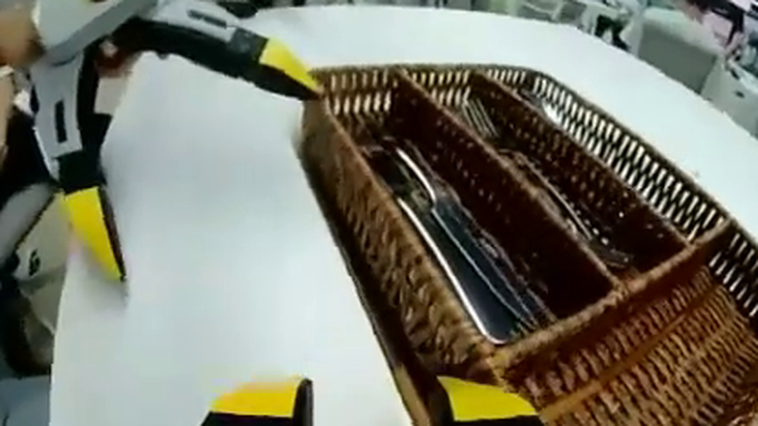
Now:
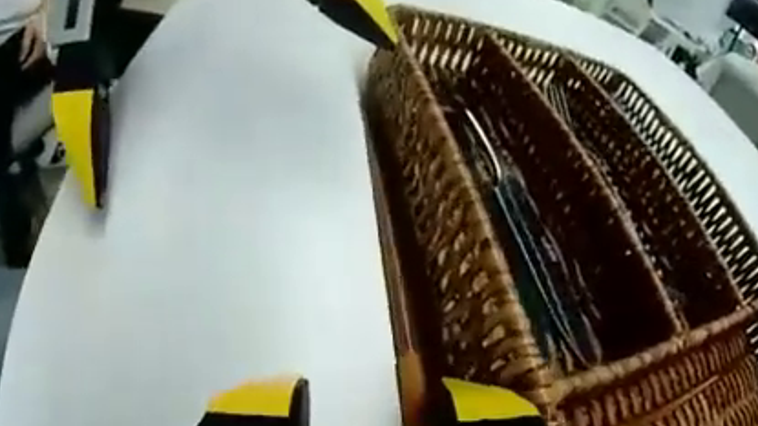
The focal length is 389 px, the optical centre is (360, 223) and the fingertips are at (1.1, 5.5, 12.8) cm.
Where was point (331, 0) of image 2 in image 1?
[262, 75]
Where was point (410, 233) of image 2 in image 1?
[364, 263]
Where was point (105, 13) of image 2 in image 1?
[84, 124]
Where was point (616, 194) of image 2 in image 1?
[543, 183]
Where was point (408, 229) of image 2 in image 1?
[362, 261]
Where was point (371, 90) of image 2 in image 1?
[308, 147]
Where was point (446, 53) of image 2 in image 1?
[367, 99]
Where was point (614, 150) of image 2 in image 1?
[538, 143]
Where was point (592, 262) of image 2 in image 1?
[530, 249]
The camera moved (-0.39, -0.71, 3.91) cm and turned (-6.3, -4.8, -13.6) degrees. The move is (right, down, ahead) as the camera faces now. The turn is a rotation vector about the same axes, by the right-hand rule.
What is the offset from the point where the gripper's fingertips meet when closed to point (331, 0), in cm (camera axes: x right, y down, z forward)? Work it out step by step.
In image 1: (262, 75)
Lens distortion: too large to triangulate
Depth by eye ≈ 17.5 cm
Right of the camera ≈ -1.5 cm
Down from the camera ≈ -11.3 cm
From the fingertips = (right, down, depth) - fingertips = (-1.5, -11.3, 17.5) - (1.1, 5.5, 12.8) = (-2.6, -16.8, 4.7) cm
Between the fingers? no
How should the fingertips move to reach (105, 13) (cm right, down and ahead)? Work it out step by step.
In image 1: (84, 124)
Lens distortion: too large to triangulate
Depth by eye ≈ 13.4 cm
Right of the camera ≈ -12.1 cm
Down from the camera ≈ -9.9 cm
From the fingertips = (right, down, depth) - fingertips = (-12.1, -9.9, 13.4) - (1.1, 5.5, 12.8) = (-13.2, -15.4, 0.6) cm
Between the fingers? no
